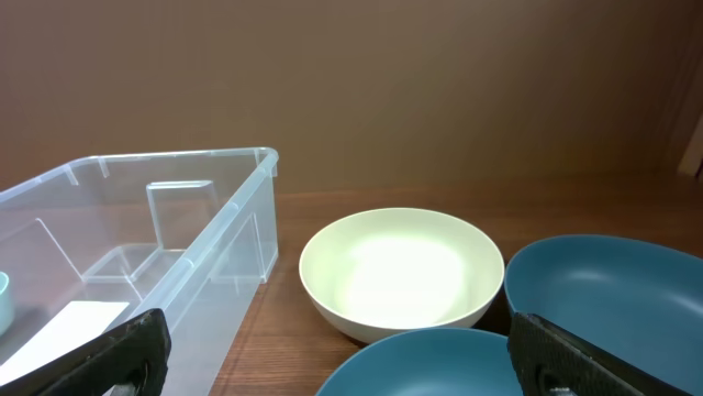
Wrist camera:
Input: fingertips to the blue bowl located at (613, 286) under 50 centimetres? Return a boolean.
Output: True
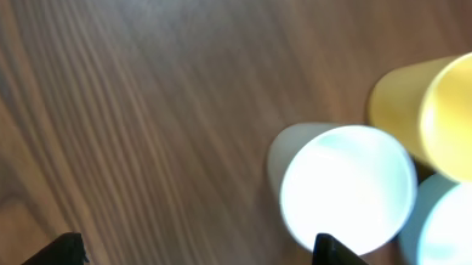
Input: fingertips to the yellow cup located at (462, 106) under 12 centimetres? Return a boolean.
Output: False
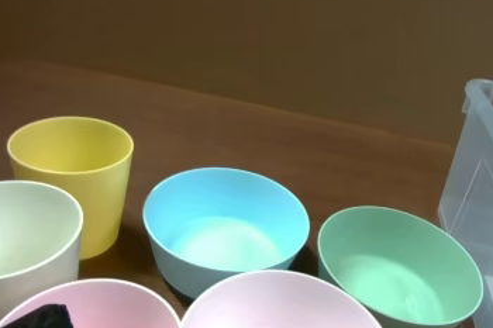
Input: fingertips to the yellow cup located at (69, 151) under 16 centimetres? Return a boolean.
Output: False
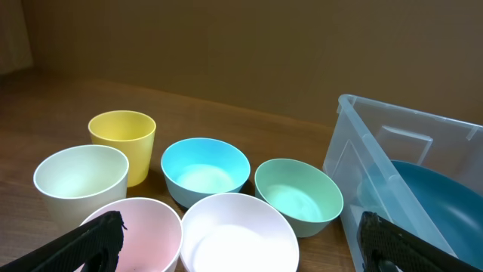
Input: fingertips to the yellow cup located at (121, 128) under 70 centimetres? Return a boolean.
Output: True
